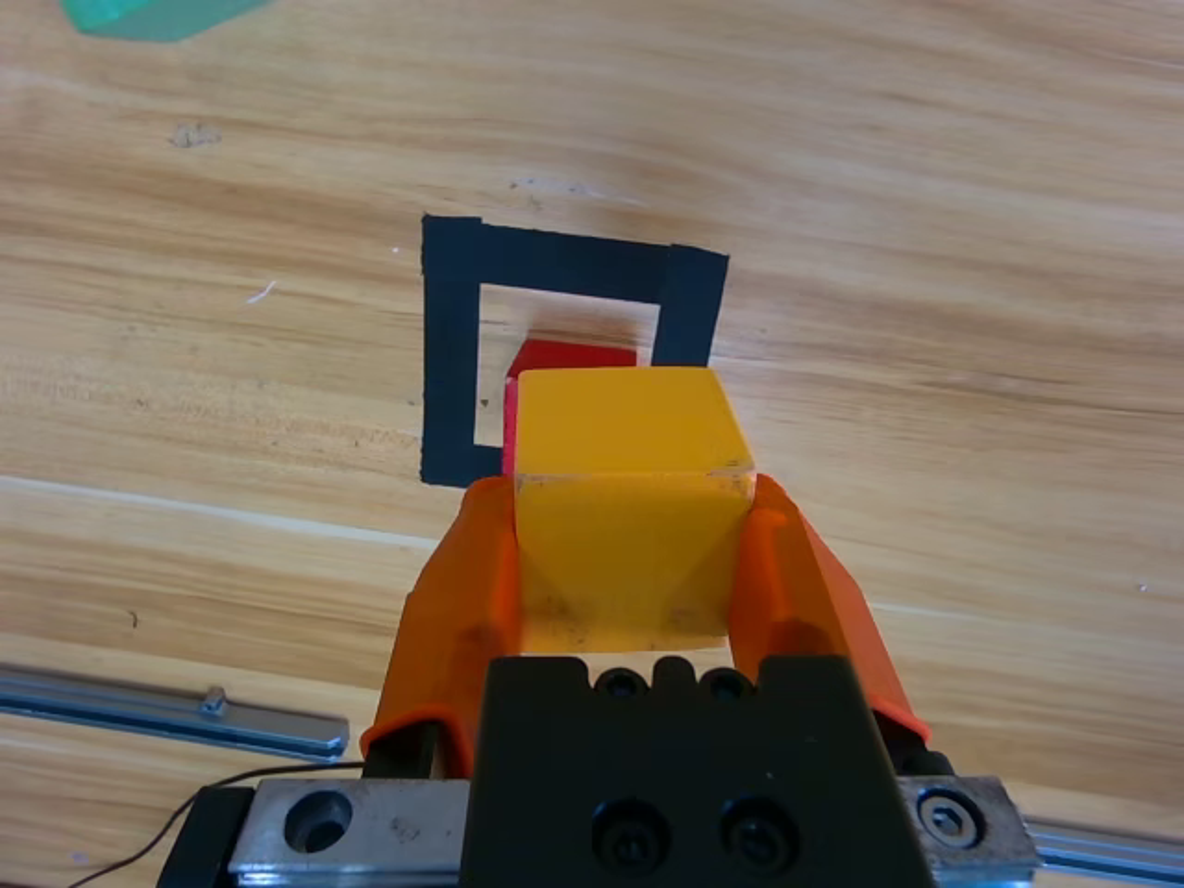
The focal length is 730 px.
[request] From this photo, how wide is the plain yellow cube seen at (635, 476)? Round it. Use a full sentence.
[reply] From the image, the width of the plain yellow cube seen at (635, 476) is estimated at 0.04 m.
[request] What's the range from the camera to the plain yellow cube seen at (635, 476)? Round it. Use a full sentence.
[reply] The plain yellow cube seen at (635, 476) sits 0.12 m from the camera.
